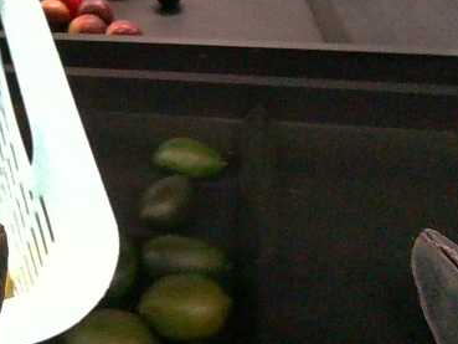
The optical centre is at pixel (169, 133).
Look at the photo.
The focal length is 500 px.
- Give the coordinates of the avocado relative to where the fingertips meet when the gripper is closed, in m, camera axes x right, y forward, z up.
= (0.006, 0.363, -0.138)
